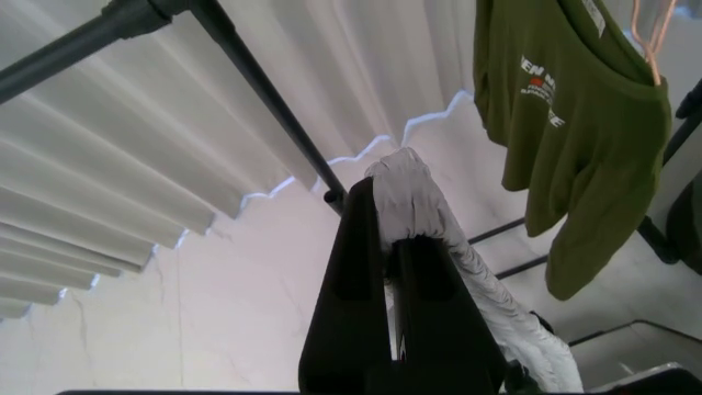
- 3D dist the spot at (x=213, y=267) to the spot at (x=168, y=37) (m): 0.97
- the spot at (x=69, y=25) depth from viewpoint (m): 0.80
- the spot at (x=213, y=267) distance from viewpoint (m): 1.55
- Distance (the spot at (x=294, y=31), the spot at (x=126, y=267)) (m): 1.33
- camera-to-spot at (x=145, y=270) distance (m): 1.67
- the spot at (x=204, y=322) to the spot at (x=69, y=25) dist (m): 1.11
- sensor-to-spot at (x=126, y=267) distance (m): 1.62
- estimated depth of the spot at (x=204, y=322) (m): 1.44
